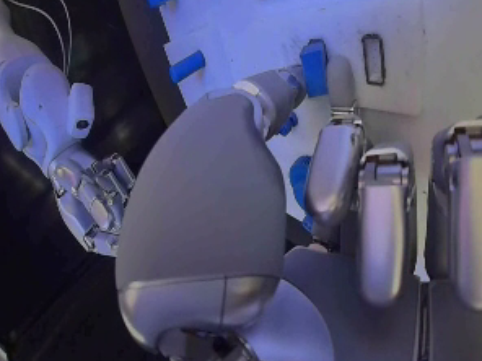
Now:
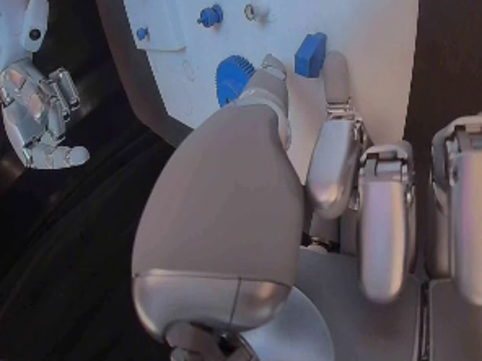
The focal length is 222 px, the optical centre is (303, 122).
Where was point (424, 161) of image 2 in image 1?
out of view
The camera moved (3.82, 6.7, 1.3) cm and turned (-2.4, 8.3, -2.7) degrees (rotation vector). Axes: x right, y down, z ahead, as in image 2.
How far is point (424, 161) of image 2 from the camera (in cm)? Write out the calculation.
In image 1: out of view, so can't triangulate
Depth: about 15.0 cm
